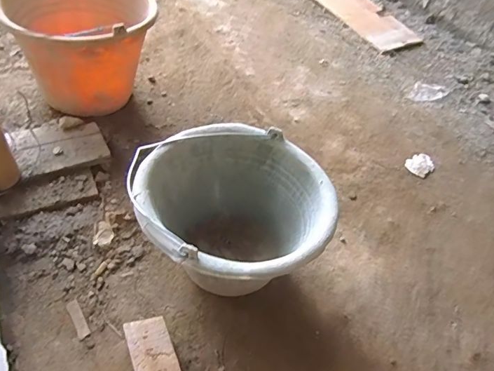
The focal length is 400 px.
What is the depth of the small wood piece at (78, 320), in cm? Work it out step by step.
Endpoints: (69, 301), (85, 339)
Physical span ~ 5.9 cm
Span in pixels = sqrt((85 - 69)**2 + (339 - 301)**2) = 41 px
Distance = focal length * physical span / span in pixels = 400 * 5.9 / 41 = 57.6 cm
